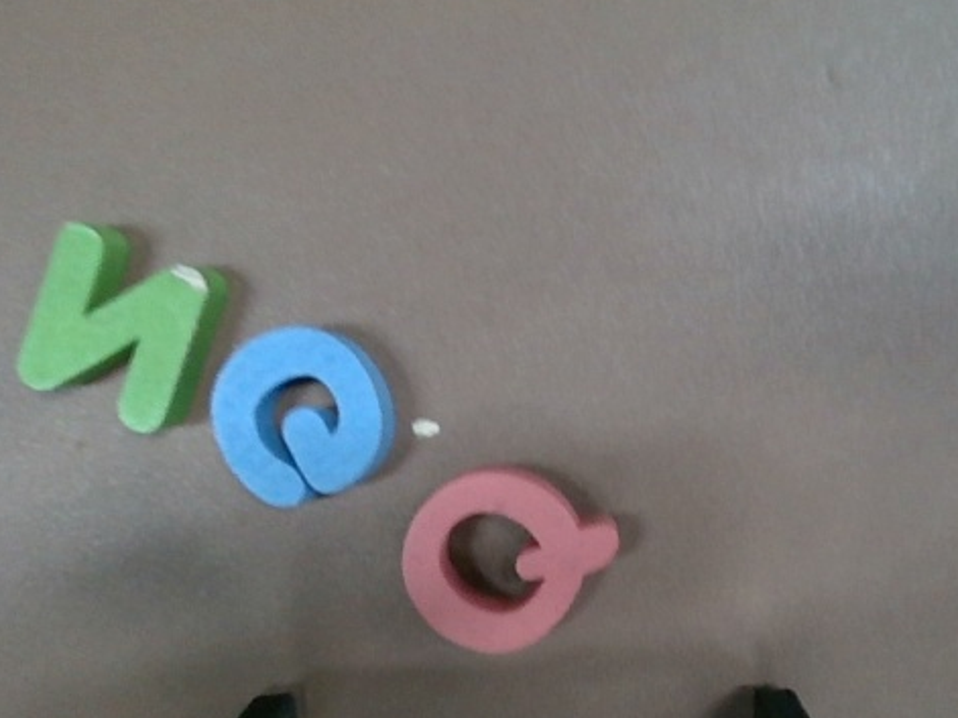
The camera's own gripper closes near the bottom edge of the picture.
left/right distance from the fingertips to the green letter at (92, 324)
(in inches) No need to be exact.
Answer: It's 3 in to the left.
